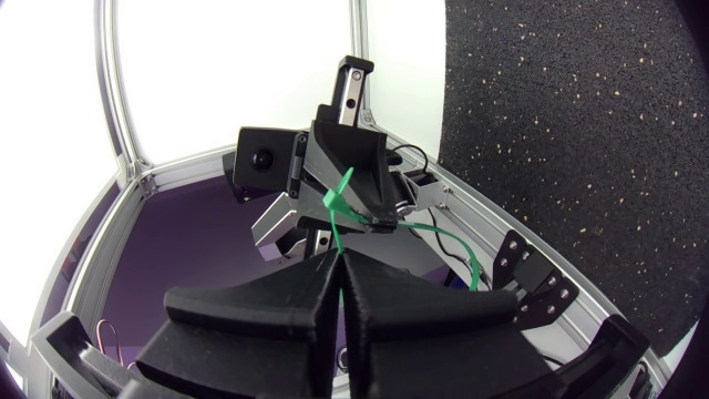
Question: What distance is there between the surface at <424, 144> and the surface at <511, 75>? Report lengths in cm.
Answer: 28.9

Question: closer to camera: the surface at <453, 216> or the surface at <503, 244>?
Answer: surface at <503, 244>

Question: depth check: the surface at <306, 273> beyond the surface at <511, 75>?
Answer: no

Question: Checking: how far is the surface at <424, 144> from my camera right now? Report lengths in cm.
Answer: 55.6

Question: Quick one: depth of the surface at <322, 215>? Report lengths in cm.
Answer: 12.5

